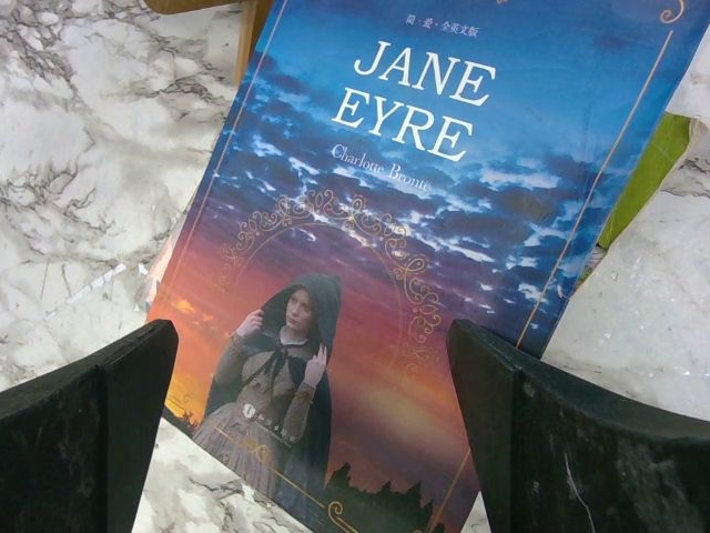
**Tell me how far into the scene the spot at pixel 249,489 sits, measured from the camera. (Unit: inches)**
11.5 inches.

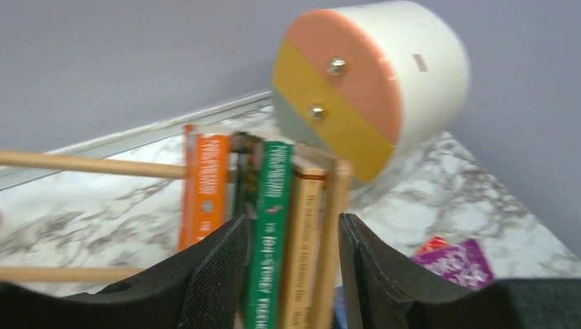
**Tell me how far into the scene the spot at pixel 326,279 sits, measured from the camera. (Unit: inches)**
11.4 inches.

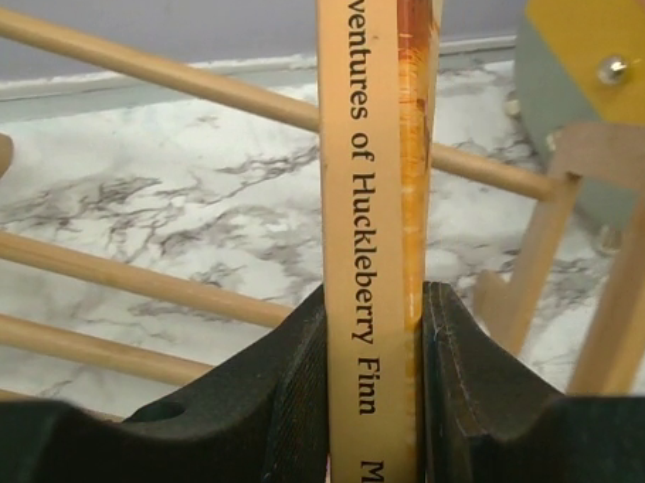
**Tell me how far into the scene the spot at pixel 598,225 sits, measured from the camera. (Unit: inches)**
19.5 inches.

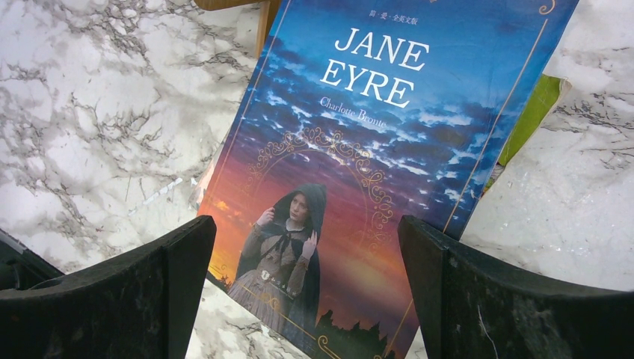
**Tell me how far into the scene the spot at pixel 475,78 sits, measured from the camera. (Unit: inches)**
5.6 inches.

